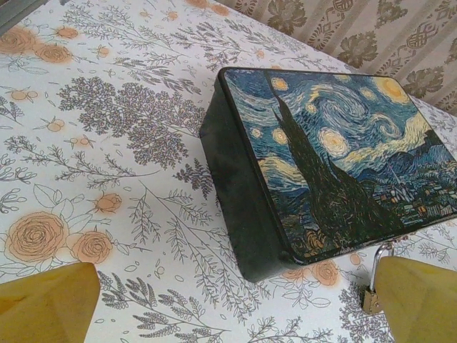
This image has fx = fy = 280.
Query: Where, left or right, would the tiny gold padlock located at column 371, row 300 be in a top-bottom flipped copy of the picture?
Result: Right
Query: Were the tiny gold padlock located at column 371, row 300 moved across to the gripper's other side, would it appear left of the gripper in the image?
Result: Yes
